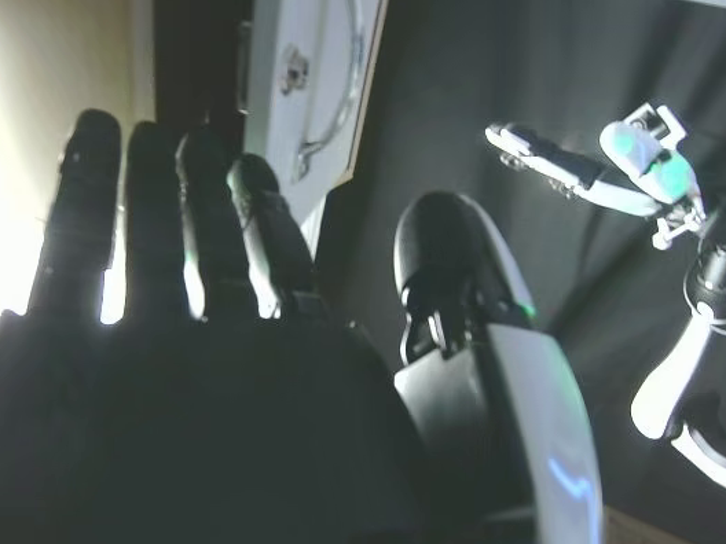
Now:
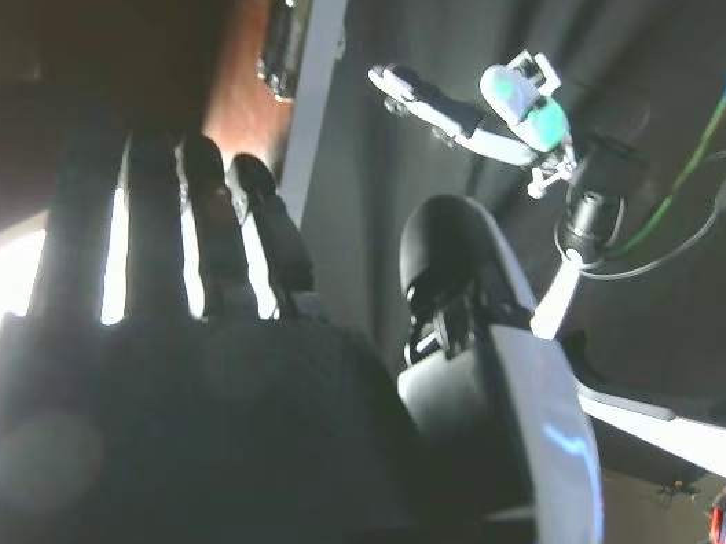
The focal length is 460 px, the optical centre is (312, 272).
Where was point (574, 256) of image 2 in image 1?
[704, 310]
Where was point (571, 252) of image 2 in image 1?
[702, 306]
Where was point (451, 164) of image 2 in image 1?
[566, 216]
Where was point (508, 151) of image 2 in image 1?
[629, 202]
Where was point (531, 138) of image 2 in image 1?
[654, 189]
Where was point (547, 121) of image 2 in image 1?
[672, 173]
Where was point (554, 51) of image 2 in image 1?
[683, 105]
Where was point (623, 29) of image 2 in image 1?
out of view
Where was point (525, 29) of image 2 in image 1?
[651, 85]
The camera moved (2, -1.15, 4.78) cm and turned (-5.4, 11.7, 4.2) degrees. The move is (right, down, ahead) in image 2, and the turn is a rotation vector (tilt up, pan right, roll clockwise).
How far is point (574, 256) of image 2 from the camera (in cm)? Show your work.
Match in image 1: (704, 310)
Lens distortion: too large to triangulate
Estimated depth ≈ 59.1 cm
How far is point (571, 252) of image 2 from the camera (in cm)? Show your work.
Match in image 1: (702, 306)
Lens distortion: too large to triangulate
Estimated depth ≈ 58.9 cm
